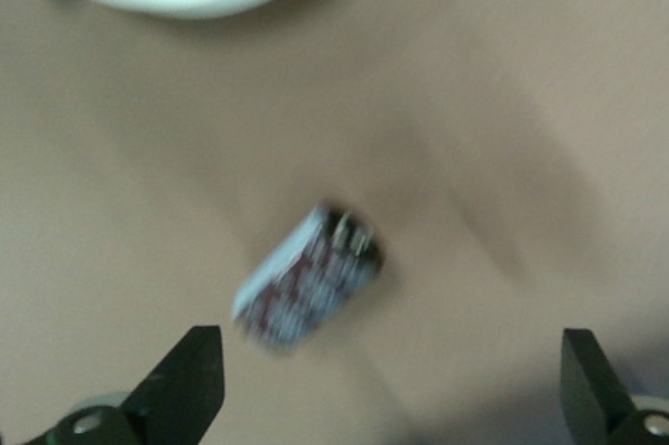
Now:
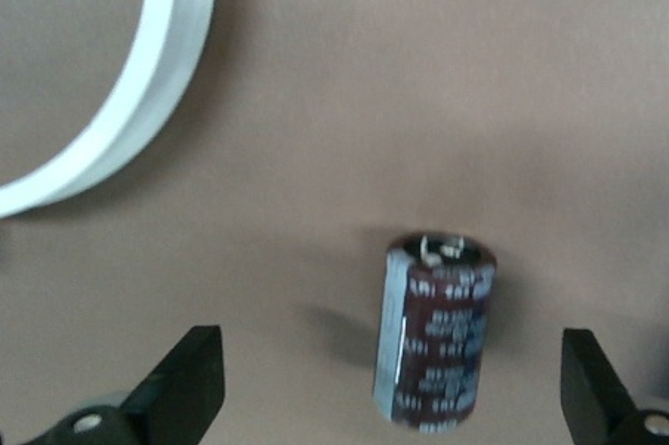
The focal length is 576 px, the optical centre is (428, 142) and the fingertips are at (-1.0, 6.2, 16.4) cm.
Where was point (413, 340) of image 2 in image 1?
[284, 283]
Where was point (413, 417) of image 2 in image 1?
[248, 329]
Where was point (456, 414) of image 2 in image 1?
[276, 352]
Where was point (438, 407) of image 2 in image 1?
[268, 338]
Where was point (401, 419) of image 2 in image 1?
[241, 324]
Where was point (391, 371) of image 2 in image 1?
[256, 290]
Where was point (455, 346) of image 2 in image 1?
[306, 310]
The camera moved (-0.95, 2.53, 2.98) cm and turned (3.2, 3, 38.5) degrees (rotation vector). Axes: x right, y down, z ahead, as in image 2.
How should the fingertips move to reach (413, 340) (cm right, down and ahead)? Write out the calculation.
Same point in image 1: (284, 283)
Lens distortion: small
Without the rotation = (284, 283) rotated by (-3.2, -3, -38.5) degrees = (385, 388)
Parallax in y = 388 - 340 = 48 px
Pixels from centre = 388 - 142 = 246 px
Depth = (focal length * move down - pixels from centre * move ahead) / parallax = (576 * 2.53 - 246 * 2.98) / 48 = (1457.28 - 733.08) / 48 = 724.2 / 48 = 15.1 cm
Right of the camera = (x - centre x) * depth / focal length = (413 - 428) * 15.1 / 576 = -0.4 cm
Down from the camera = (y - centre y) * depth / focal length = (340 - 142) * 15.1 / 576 = 5.2 cm
From the fingertips = (right, down, depth) - fingertips = (-0.4, 5.2, 15.1) - (-1.0, 6.2, 16.4) = (0.6, -1.0, -1.3) cm
Between the fingers? maybe
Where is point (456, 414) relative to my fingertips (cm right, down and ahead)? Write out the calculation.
Same point in image 1: (276, 352)
Lens distortion: small
Without the rotation = (276, 352) rotated by (-3.2, -3, -38.5) degrees = (422, 450)
Parallax in y = 450 - 414 = 36 px
Pixels from centre = 450 - 142 = 308 px
Depth = (focal length * move down - pixels from centre * move ahead) / parallax = (576 * 2.53 - 308 * 2.98) / 36 = (1457.28 - 917.84) / 36 = 539.44 / 36 = 15.0 cm
Right of the camera = (x - centre x) * depth / focal length = (456 - 428) * 15.0 / 576 = 0.7 cm
Down from the camera = (y - centre y) * depth / focal length = (414 - 142) * 15.0 / 576 = 7.1 cm
From the fingertips = (right, down, depth) - fingertips = (0.7, 7.1, 15.0) - (-1.0, 6.2, 16.4) = (1.7, 0.9, -1.4) cm
Between the fingers? yes
